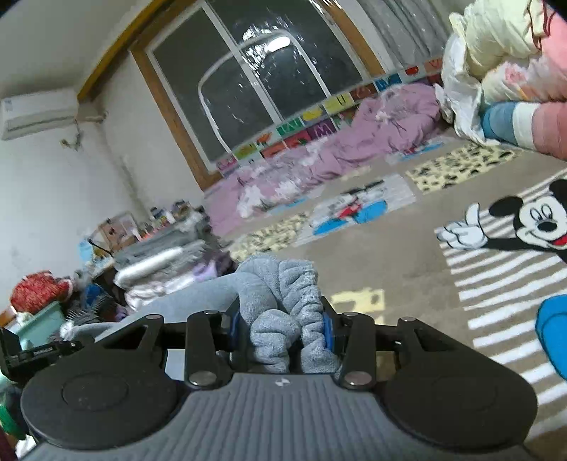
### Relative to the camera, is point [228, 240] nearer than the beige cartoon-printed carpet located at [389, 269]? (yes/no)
no

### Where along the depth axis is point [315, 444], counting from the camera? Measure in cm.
~3.7 centimetres

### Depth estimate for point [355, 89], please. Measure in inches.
~51.7 inches

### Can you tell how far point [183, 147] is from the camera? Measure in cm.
~183.3 centimetres

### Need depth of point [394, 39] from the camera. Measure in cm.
~109.3 centimetres

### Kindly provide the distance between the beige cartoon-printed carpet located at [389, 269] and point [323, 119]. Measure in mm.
~1369 millimetres

